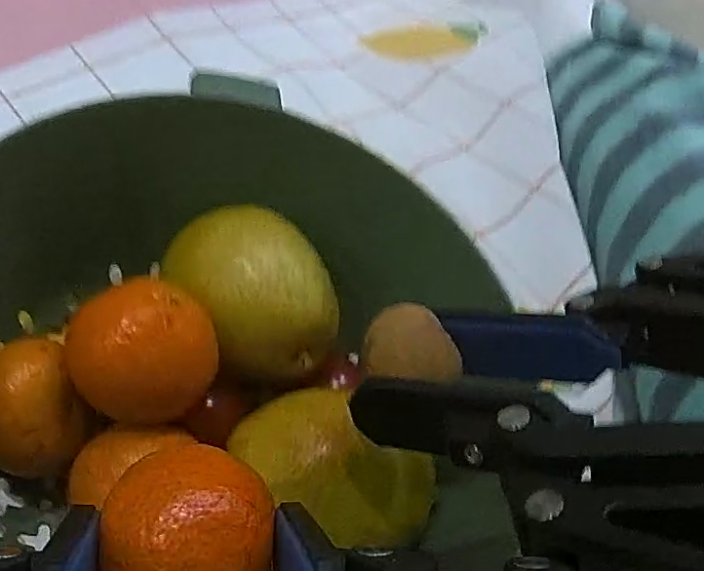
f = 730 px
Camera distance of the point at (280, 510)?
5.3 inches
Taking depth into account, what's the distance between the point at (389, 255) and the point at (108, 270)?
4.2 inches
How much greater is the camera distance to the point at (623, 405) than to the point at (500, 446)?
6.3 inches
